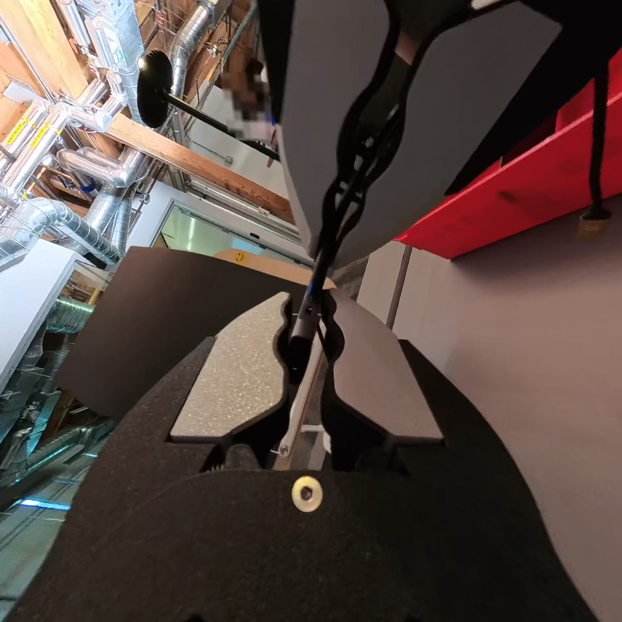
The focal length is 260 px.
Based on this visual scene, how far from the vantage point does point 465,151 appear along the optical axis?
7.9cm

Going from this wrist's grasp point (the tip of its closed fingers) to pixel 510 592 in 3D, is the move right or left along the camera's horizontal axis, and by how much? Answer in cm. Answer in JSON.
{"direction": "right", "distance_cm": 3.1}

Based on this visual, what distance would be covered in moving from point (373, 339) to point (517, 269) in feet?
0.979

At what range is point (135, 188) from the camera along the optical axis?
3299 millimetres

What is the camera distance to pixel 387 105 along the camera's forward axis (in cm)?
109.1

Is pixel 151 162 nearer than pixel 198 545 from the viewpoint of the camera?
No

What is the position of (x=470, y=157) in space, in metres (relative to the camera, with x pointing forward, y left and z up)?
(0.080, -0.049, 0.047)

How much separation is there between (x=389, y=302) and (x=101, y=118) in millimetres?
3103

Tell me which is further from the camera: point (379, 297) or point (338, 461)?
point (379, 297)

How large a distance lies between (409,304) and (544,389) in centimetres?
24.1

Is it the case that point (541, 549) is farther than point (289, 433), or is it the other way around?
point (289, 433)

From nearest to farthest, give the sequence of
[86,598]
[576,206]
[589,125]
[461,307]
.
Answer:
[86,598]
[589,125]
[576,206]
[461,307]

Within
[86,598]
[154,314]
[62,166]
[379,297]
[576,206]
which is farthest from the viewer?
[62,166]

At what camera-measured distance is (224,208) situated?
4688 millimetres

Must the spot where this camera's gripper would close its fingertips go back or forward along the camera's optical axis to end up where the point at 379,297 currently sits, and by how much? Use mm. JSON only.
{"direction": "forward", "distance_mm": 418}

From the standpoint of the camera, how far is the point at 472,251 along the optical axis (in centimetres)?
36.7

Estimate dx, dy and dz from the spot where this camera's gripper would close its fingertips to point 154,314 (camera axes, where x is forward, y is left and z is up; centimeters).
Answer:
(29.9, 26.5, -1.4)

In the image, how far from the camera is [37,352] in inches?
108.80

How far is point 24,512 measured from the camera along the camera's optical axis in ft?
11.958

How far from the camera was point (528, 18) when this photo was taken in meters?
0.060

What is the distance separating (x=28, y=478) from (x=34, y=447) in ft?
3.919

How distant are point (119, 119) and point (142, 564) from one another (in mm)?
3642

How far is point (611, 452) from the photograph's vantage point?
0.181 metres

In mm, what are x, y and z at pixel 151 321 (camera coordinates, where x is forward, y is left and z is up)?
(439, 268, -17)

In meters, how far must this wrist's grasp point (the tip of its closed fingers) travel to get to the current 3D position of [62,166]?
3.981

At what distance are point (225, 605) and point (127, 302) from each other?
542mm

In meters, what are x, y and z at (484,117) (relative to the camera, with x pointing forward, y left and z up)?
(0.073, -0.049, 0.054)
